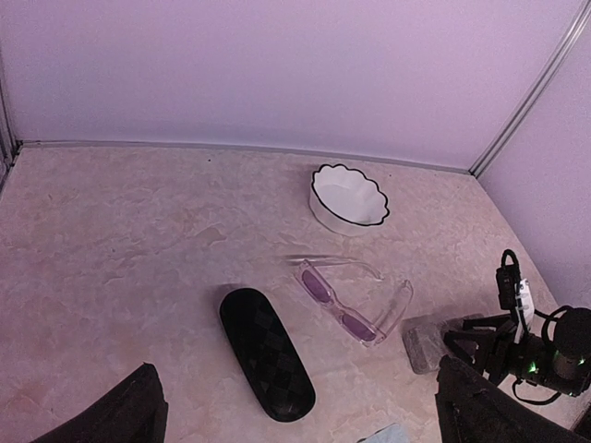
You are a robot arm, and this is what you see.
Prompt: Distance between end-effector fingertips and the pale blue cloth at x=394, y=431?
Response: 33.4 cm.

Prompt: The black case at x=265, y=353 - right of the hand or not? Write 1 for yes and 0 for no.
Response: 0

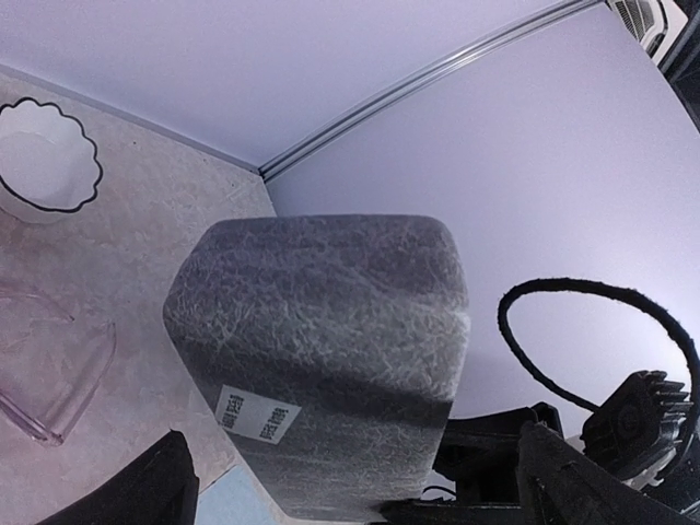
Prompt: Distance between end-effector fingertips and the white scalloped bowl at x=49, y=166?
Response: 42.1 cm.

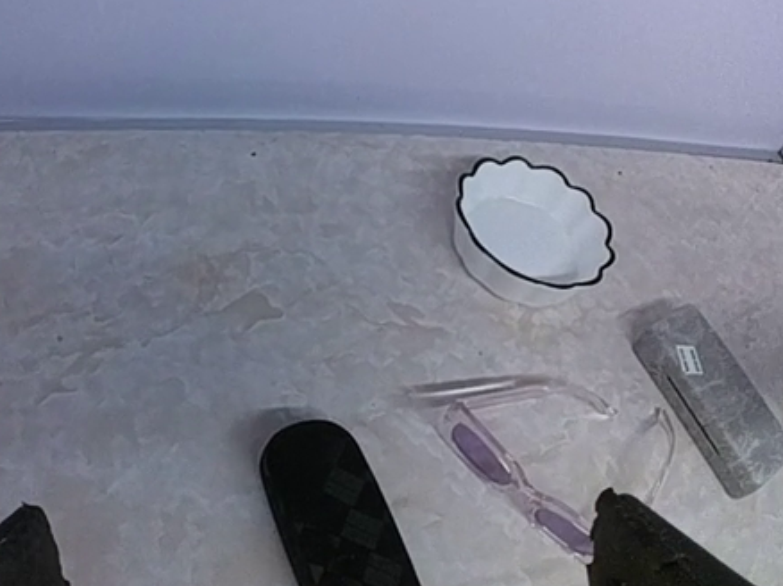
Prompt: Distance between end-effector fingertips and the grey speckled case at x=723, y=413?
Response: 43.9 cm.

